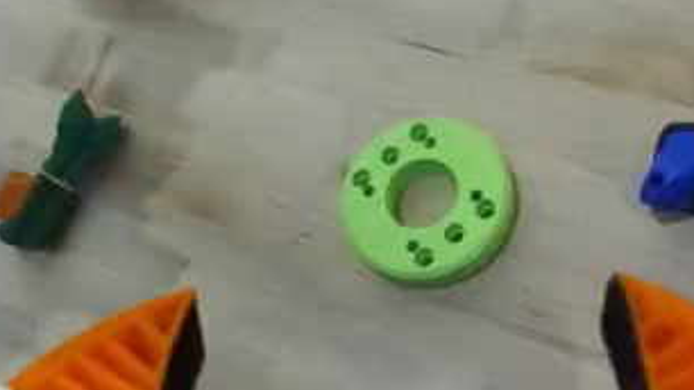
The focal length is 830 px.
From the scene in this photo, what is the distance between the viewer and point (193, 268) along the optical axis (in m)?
0.471

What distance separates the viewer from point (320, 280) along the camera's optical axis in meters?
0.442

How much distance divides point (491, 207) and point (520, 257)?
2.9 cm

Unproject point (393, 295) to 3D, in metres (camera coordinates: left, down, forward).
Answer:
(-0.024, 0.052, 0.424)

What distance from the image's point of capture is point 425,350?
1.335 feet

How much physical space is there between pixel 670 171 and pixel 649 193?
0.045ft

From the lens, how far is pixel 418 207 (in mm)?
437

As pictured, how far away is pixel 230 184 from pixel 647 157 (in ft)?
0.754

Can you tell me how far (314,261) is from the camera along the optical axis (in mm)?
447

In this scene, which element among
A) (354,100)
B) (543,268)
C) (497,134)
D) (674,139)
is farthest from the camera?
(354,100)

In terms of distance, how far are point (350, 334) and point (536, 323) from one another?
0.095 metres

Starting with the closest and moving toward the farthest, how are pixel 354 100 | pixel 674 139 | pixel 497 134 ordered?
1. pixel 674 139
2. pixel 497 134
3. pixel 354 100

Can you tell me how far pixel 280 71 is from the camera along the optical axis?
1.657 ft

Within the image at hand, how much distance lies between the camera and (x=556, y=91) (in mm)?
438

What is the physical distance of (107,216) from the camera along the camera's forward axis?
0.507 metres

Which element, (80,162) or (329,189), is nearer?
(329,189)

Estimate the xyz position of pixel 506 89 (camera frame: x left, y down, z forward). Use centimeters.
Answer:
(-8.6, -5.6, 44.8)

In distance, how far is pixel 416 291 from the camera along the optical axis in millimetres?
420

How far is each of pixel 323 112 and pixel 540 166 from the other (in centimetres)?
13.2

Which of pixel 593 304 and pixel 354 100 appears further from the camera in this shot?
pixel 354 100

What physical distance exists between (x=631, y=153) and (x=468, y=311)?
11.3 centimetres

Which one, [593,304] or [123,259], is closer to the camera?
[593,304]

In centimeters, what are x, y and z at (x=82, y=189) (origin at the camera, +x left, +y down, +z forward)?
(16.2, -0.3, 52.1)
